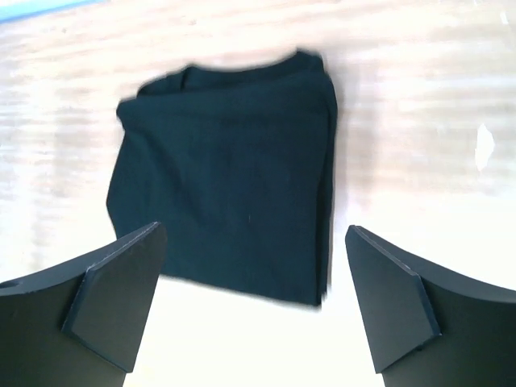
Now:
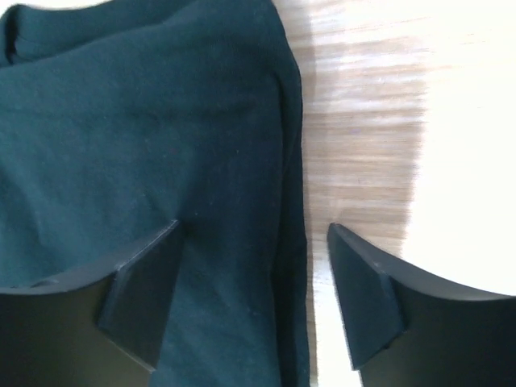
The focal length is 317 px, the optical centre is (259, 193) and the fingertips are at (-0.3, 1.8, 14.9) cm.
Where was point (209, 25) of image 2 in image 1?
[300, 83]
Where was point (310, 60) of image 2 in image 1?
[342, 103]
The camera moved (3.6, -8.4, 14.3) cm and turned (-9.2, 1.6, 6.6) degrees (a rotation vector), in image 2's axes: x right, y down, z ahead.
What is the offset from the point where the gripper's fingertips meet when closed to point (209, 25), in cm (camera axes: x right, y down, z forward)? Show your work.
Match in image 1: (300, 83)
Lens distortion: small
Without the rotation = (300, 83) rotated by (9.2, -1.6, -6.6) degrees = (277, 19)
Disparity in x = 277 - 209 = 68 px
Pixels from centre = 277 - 259 = 18 px
Depth = (focal length × move right - pixels from centre × move ahead) / disparity = (317 × 3.6 - 18 × 14.3) / 68 = (1141.2 - 257.4) / 68 = 883.8 / 68 = 13.0 cm
Right of the camera = (x - centre x) × depth / focal length = (209 - 259) × 13.0 / 317 = -2.1 cm
Down from the camera = (y - centre y) × depth / focal length = (25 - 193) × 13.0 / 317 = -6.9 cm
From the fingertips = (right, down, depth) - fingertips = (-2.1, -6.9, 13.0) - (-0.3, 1.8, 14.9) = (-1.8, -8.7, -1.9) cm
Between the fingers? no
